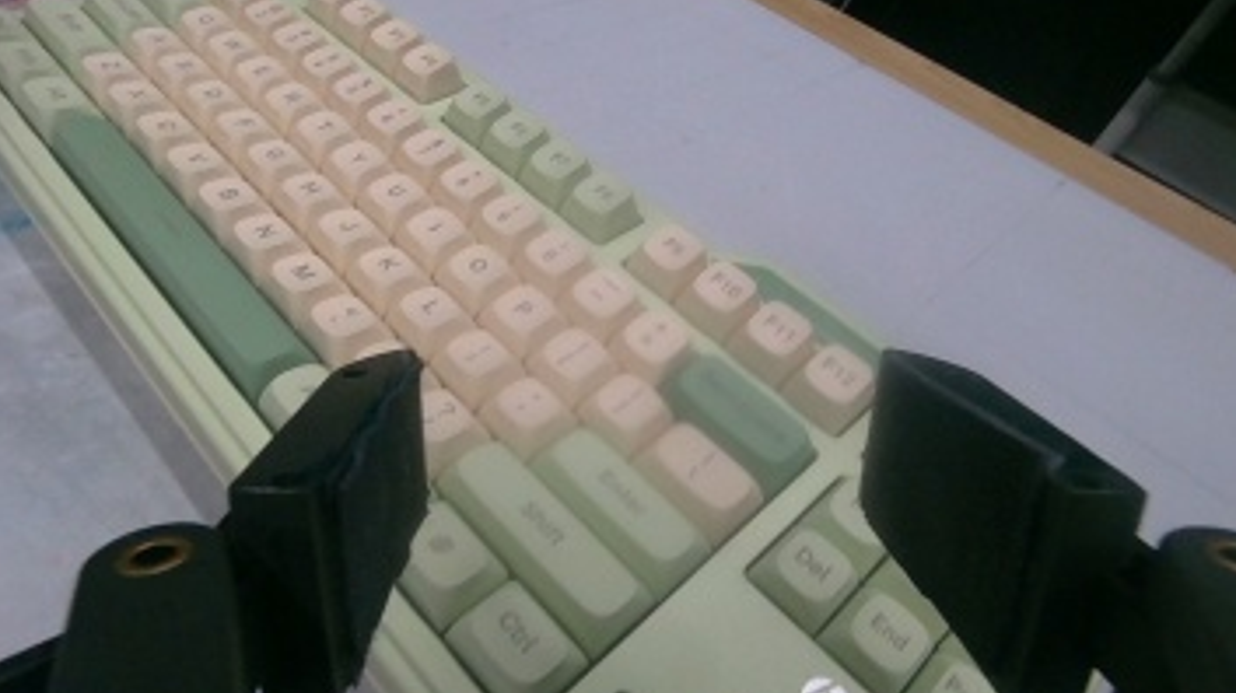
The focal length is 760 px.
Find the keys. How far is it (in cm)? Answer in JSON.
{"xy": [600, 488], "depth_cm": 16.5}
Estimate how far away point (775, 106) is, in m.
0.358
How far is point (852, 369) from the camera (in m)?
0.190
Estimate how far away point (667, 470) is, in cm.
17.1
